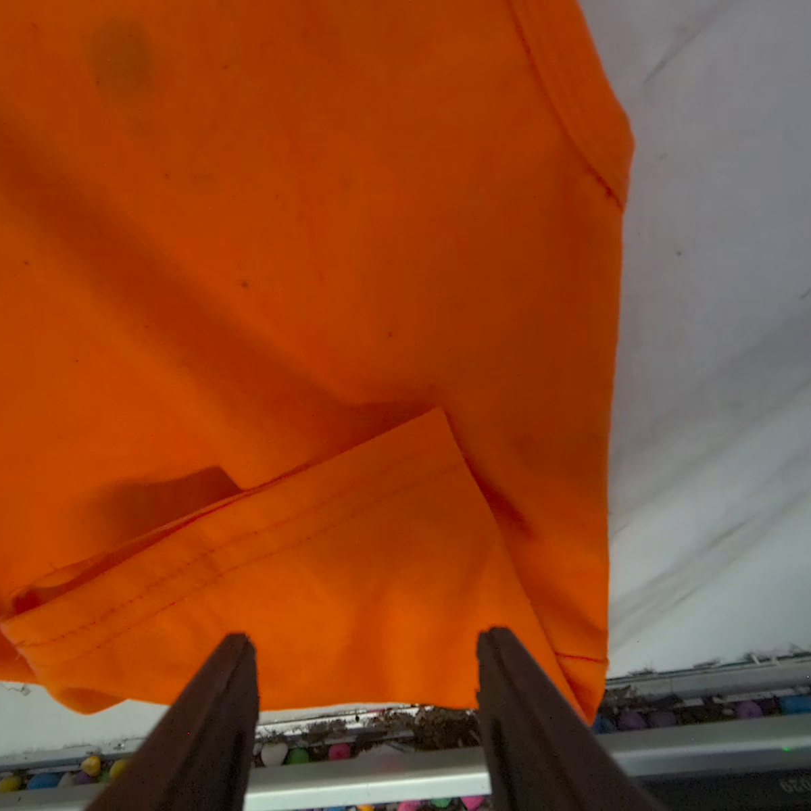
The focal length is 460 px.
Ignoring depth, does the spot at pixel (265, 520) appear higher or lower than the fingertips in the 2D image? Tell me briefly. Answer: The spot at pixel (265, 520) is higher in the 2D image.
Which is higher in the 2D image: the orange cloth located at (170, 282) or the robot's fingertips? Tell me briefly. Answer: In the 2D image, the orange cloth located at (170, 282) appears higher than the robot's fingertips.
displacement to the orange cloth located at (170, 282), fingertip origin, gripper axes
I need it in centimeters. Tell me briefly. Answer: 6.2 centimetres left, 5.4 centimetres up and 8.0 centimetres forward, gripper frame.
